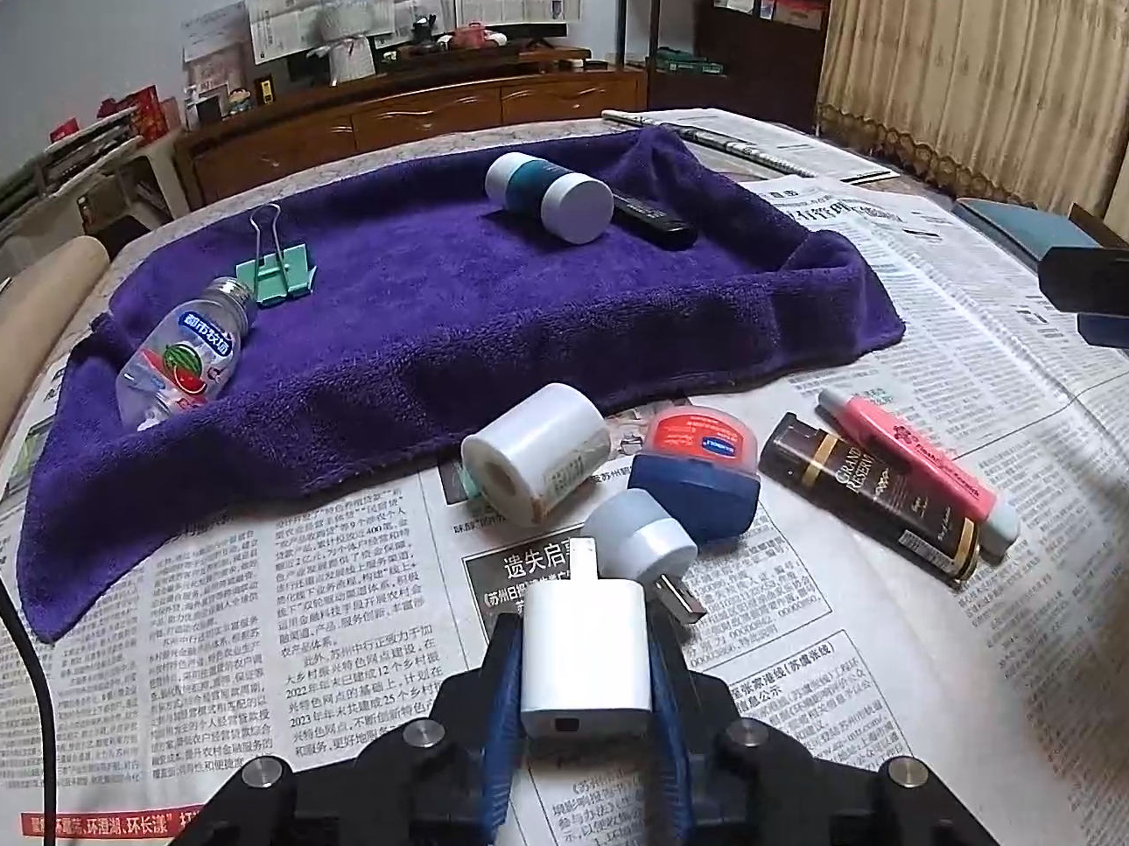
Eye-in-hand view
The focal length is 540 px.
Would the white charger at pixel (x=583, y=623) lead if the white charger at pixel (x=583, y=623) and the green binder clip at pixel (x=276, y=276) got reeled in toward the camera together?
yes
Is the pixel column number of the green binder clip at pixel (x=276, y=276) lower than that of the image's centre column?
yes
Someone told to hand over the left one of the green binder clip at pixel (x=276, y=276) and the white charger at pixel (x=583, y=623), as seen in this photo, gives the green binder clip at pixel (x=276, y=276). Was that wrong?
no
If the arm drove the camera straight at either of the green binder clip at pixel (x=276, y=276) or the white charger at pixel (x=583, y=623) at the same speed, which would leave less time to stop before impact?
the white charger
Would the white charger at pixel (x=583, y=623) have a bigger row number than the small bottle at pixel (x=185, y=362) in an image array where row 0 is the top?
yes
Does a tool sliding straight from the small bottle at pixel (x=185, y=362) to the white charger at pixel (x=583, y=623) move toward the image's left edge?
no
